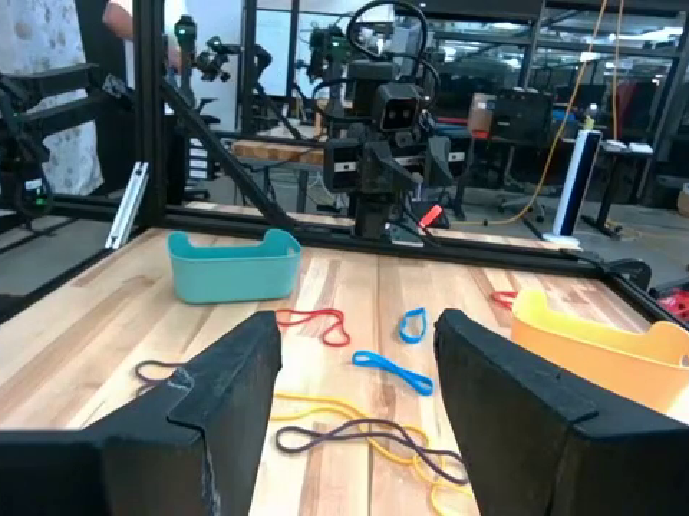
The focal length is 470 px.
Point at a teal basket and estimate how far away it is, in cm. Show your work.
Pixel: (226, 273)
Opposite edges: (173, 268), (299, 264)
Size in pixels = √((299 - 173)² + (268 - 264)²) = 126 px
True size ≈ 14.1 cm
Distance = focal length · true size / size in pixels = 470 · 14.1 / 126 = 52.6 cm
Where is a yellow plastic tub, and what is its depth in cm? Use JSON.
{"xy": [643, 366], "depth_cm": 38.6}
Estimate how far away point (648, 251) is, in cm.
370.9
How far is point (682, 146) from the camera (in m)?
4.31
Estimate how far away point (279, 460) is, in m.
0.33
